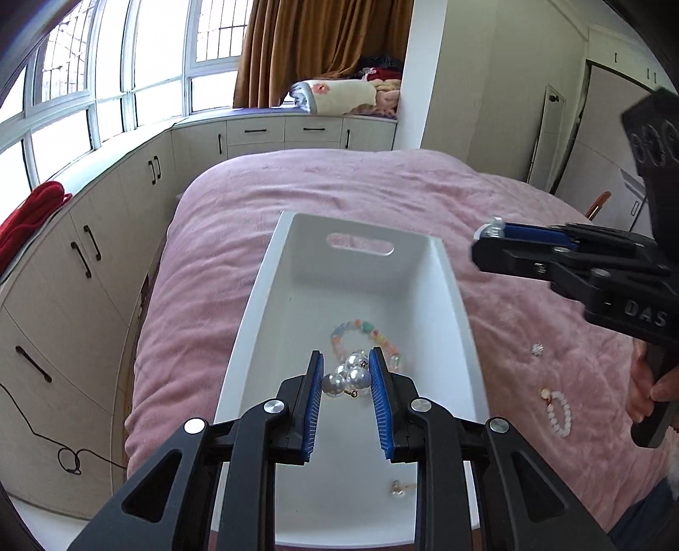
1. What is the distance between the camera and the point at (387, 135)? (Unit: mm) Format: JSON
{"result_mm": 1492}
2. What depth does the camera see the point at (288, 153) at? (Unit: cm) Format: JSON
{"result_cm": 63.1}
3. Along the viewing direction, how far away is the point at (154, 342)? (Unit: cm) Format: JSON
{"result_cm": 25.8}
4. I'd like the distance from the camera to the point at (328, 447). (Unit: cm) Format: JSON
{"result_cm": 21.1}
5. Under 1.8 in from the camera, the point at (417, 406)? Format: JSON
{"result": false}
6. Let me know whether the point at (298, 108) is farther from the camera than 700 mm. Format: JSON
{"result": true}
